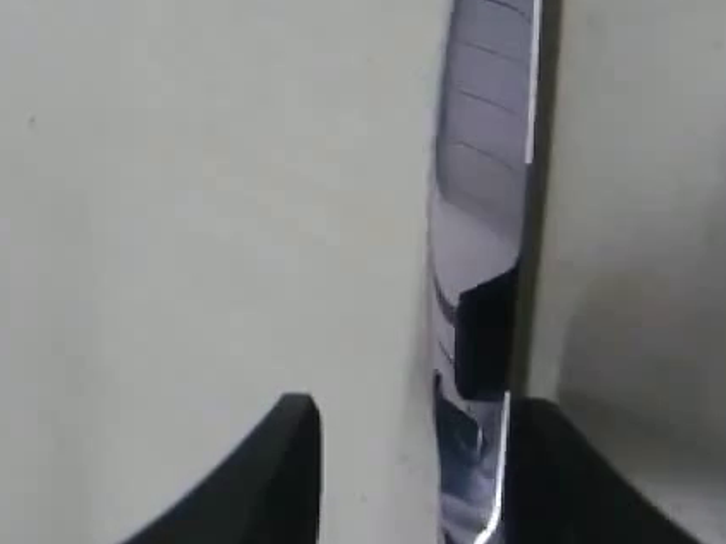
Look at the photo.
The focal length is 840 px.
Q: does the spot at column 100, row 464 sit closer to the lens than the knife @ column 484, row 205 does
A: no
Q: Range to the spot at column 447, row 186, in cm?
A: 11.9 cm
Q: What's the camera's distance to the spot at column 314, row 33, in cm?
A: 12.9 cm
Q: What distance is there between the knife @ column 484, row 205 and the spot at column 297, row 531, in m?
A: 0.049 m
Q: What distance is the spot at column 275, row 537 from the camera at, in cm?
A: 8.9 cm
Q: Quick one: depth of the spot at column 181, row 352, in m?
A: 0.173 m
